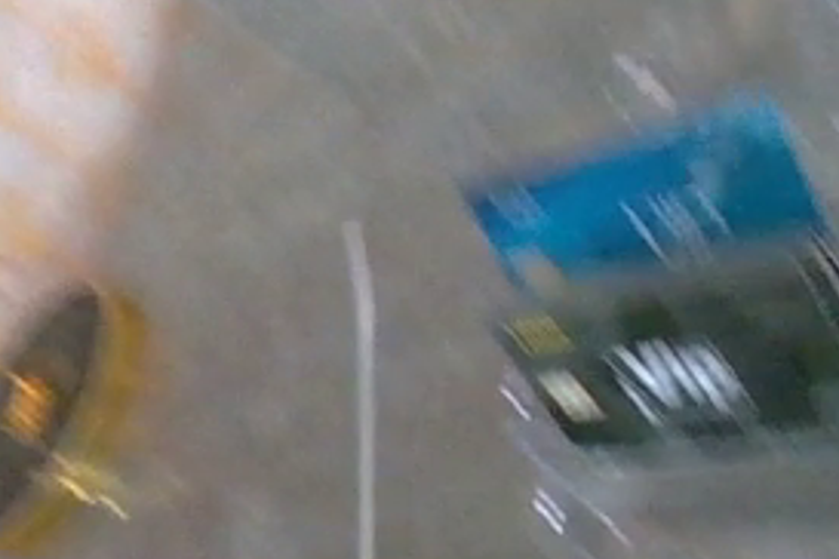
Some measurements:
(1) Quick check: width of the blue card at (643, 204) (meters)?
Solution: The width of the blue card at (643, 204) is 0.028 meters.
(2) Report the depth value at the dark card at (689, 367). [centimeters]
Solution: The distance from the camera to the dark card at (689, 367) is 27.3 centimeters.
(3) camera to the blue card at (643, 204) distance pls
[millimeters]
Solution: The distance from the camera to the blue card at (643, 204) is 266 millimeters.
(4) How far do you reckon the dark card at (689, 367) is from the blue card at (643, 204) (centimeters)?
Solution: The real-world distance between the dark card at (689, 367) and the blue card at (643, 204) is approximately 3.8 centimeters.
